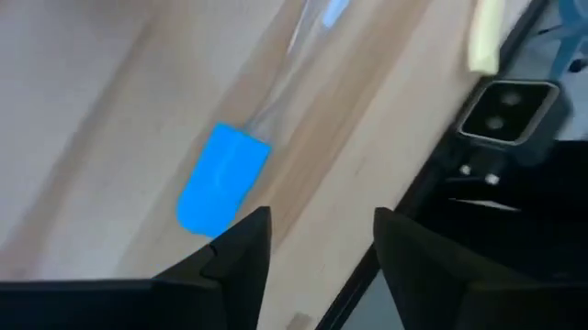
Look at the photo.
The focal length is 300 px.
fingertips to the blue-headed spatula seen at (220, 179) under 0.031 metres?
no
